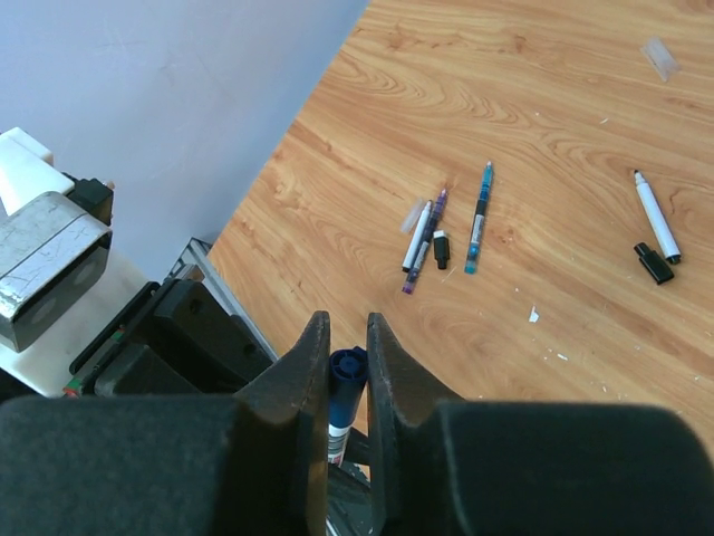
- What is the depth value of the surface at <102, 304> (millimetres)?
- 174 millimetres
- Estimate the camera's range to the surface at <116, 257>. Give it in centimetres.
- 18.0 centimetres
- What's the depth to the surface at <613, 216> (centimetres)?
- 36.7 centimetres
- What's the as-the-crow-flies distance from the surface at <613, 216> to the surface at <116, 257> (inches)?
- 14.7 inches
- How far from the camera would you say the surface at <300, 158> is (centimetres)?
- 64.4 centimetres
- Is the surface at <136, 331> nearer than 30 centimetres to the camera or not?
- Yes
